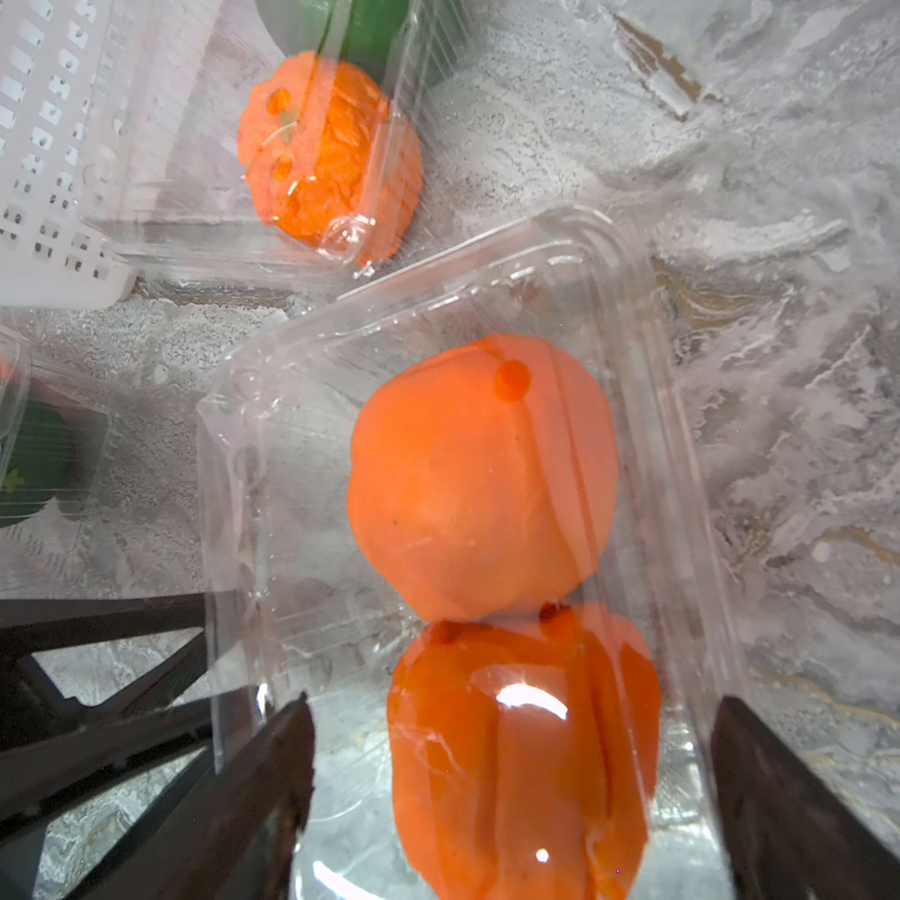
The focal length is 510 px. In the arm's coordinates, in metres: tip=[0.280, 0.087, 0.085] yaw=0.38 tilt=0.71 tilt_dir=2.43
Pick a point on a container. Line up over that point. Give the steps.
Container: pixel (316, 629)
Going straight down, the gripper lands at: (533, 703)
Offset right in the image ≈ -0.115 m
Offset up in the image ≈ -0.005 m, ignoring height (the point only appears above the landing spot because of the viewpoint)
Image right, in the arm's axes = (cos(yaw), sin(yaw)) = (cos(0.38), sin(0.38)) = (0.929, 0.371)
Image up, in the arm's axes = (-sin(yaw), cos(yaw)) = (-0.371, 0.929)
Move = offset right * image right + offset up * image up = -0.115 * (0.929, 0.371) + (-0.005) * (-0.371, 0.929) = (-0.105, -0.047) m
Goal = tip + move = (0.280, 0.087) + (-0.105, -0.047) = (0.175, 0.040) m
Distance to move = sqrt((-0.105)^2 + (-0.047)^2) = 0.115 m
Lined up already (within 0.02 m)? 0.115 >= 0.02, so no
